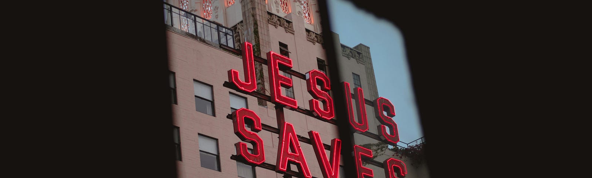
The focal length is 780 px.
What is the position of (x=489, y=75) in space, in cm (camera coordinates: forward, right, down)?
(1109, 275, -20)

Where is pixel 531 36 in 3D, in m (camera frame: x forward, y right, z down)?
(10.89, 3.29, -0.73)

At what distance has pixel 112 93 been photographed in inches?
441

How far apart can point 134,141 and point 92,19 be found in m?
2.89

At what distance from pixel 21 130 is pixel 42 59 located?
45.8 inches

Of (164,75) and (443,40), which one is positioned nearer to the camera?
(443,40)

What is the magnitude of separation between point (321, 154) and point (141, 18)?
36.4 feet

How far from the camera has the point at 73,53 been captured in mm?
12344

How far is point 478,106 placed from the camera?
36.0 ft

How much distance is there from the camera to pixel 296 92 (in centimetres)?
3347

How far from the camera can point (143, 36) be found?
1239 centimetres

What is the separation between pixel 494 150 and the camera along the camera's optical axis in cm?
1087

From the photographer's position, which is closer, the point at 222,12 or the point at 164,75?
the point at 164,75

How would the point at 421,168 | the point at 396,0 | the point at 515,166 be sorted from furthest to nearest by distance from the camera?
1. the point at 421,168
2. the point at 396,0
3. the point at 515,166

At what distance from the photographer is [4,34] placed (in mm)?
12789

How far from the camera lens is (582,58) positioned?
1052cm

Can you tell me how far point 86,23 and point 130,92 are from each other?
8.52 feet

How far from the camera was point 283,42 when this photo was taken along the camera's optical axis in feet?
113

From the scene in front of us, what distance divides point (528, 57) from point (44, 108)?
6.94 metres

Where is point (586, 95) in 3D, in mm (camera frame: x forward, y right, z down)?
(10375, 3864, 86)

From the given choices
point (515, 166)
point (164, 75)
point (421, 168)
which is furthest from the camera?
point (421, 168)

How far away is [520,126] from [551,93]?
0.60 meters

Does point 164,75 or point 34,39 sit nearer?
point 34,39
